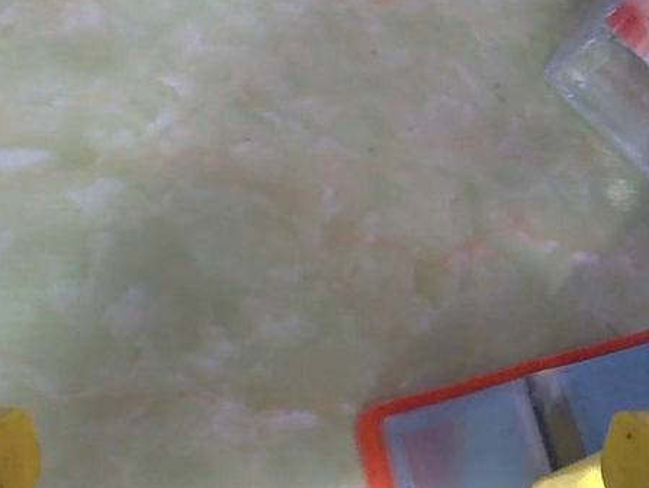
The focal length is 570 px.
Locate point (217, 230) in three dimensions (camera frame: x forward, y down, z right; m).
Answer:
(0.197, -0.005, -0.037)

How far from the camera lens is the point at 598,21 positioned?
275mm

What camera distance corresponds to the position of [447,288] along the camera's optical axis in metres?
0.224

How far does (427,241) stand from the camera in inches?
8.94

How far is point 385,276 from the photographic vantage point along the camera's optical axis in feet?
0.707

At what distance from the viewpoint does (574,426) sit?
216mm

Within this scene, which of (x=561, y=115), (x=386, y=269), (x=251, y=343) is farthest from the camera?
(x=561, y=115)

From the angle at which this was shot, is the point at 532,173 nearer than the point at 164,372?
No

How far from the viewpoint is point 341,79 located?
0.771ft

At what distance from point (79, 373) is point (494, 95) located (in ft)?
0.689

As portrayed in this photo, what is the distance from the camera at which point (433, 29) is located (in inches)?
10.35

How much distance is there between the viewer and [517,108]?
10.56 inches

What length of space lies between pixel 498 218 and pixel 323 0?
0.396ft

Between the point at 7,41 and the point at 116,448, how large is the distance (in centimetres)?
13.9

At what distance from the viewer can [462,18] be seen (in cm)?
27.2

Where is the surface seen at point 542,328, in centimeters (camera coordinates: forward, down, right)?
(23.5, 3.5, 8.9)

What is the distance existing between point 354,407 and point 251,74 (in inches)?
5.10

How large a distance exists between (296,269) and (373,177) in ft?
0.169

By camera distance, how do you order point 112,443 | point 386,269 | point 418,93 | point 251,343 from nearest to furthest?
point 112,443 → point 251,343 → point 386,269 → point 418,93

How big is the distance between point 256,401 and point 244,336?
0.021 meters

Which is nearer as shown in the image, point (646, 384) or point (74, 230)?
point (74, 230)

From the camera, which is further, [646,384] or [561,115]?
[561,115]

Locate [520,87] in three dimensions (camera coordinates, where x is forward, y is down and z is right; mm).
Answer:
(273, -75, 94)
